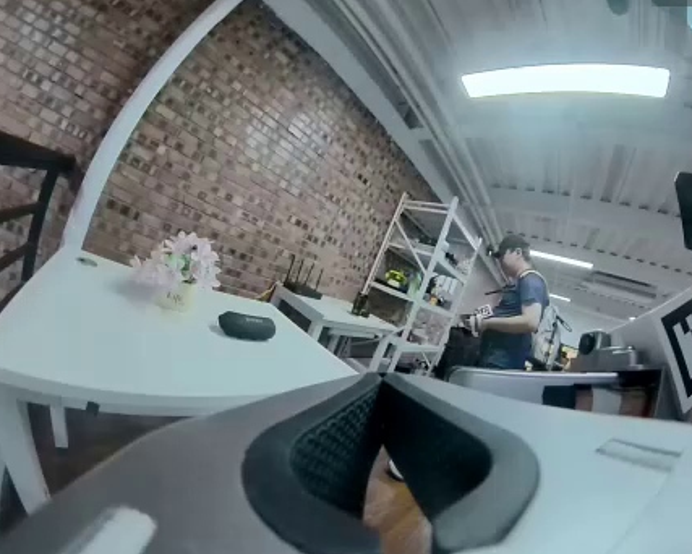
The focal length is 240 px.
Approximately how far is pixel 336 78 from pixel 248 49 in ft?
2.280

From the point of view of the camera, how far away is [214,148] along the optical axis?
122.6cm

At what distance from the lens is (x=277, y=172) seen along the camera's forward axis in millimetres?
1518

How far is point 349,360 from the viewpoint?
7.878 feet

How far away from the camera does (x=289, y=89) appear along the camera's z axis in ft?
4.443

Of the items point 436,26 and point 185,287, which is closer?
point 185,287

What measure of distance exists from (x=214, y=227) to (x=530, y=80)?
6.621ft

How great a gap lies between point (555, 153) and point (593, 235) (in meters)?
2.064

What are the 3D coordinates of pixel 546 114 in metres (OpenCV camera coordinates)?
(1.712, -1.389, 1.397)

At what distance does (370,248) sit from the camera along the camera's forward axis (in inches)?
90.21

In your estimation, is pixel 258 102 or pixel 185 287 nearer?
pixel 185 287

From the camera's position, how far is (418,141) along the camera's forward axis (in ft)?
7.575

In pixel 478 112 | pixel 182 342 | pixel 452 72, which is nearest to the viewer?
pixel 182 342

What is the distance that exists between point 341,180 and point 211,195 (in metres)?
0.978

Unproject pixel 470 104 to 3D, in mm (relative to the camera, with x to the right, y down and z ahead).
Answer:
(1188, -1682, 1832)

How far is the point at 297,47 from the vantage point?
1257 mm

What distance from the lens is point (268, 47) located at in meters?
1.155

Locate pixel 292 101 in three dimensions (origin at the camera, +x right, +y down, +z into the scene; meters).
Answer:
(-0.393, -1.171, 1.401)

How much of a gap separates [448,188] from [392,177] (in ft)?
3.832

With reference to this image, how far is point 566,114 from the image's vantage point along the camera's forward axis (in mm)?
1289

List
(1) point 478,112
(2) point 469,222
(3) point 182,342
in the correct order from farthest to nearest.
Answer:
(2) point 469,222 → (1) point 478,112 → (3) point 182,342

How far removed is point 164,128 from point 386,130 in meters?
1.759

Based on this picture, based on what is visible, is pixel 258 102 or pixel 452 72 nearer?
pixel 258 102
